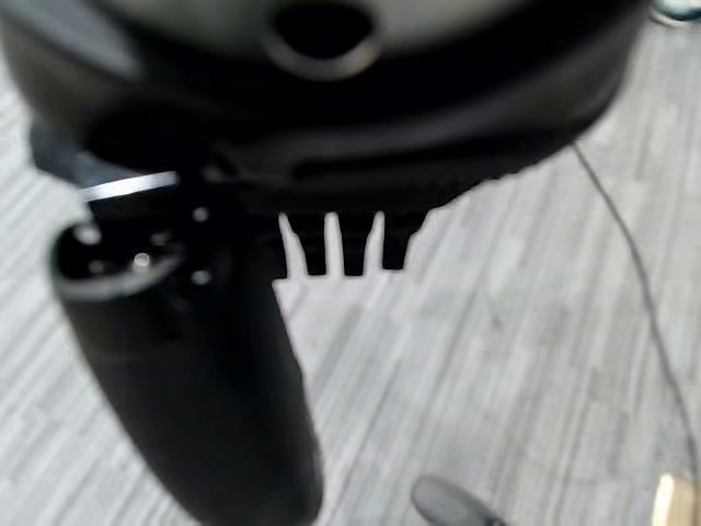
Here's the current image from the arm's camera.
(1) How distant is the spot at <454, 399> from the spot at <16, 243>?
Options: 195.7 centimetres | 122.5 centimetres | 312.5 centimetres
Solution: 122.5 centimetres
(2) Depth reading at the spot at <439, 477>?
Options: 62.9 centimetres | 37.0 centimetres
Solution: 62.9 centimetres
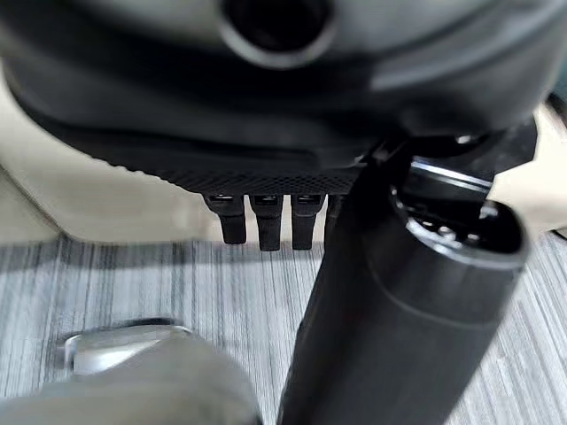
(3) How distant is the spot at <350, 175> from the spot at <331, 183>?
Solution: 0.8 centimetres
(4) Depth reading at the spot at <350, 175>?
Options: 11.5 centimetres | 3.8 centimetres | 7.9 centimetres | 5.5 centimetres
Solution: 7.9 centimetres
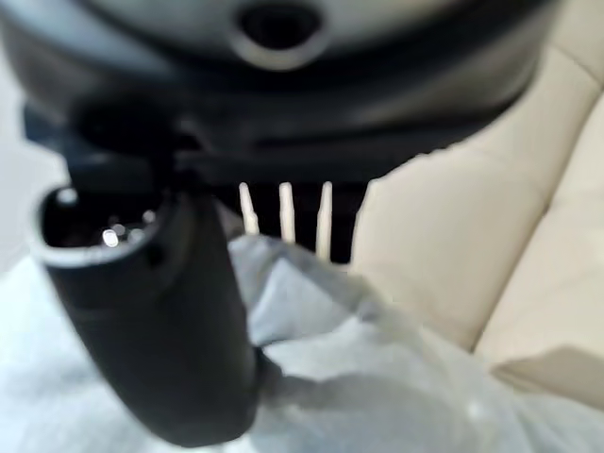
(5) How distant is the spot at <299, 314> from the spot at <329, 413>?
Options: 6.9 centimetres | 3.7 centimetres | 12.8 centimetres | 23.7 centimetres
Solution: 3.7 centimetres
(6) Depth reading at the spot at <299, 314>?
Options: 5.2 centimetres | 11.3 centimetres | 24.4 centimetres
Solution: 11.3 centimetres
